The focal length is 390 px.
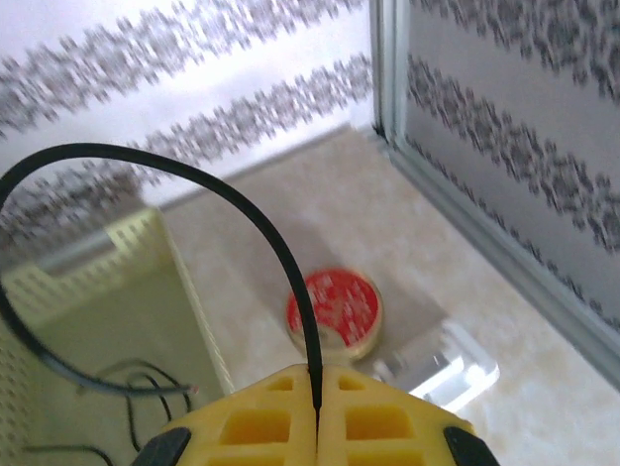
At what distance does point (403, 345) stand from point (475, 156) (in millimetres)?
267

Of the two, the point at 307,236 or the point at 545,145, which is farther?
the point at 307,236

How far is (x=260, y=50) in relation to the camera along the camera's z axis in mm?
490

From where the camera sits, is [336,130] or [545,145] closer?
[545,145]

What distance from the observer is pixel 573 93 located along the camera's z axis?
1.106 feet

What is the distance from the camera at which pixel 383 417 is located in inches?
2.78

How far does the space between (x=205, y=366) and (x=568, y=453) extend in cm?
33.2

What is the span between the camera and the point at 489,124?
1.475 feet

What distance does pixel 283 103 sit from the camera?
553 mm

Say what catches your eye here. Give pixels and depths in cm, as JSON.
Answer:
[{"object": "round red spool", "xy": [335, 309], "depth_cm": 37.9}]

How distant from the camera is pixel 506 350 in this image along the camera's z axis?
1.201 feet

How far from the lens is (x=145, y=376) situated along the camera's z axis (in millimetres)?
402

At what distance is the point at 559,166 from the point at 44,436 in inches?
22.69

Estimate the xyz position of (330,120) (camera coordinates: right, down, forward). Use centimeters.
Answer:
(3.1, -17.4, 60.5)

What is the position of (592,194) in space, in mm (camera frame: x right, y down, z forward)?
(266, -36, 363)

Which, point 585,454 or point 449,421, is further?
point 585,454

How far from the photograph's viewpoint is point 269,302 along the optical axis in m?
0.440

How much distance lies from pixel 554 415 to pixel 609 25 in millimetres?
312
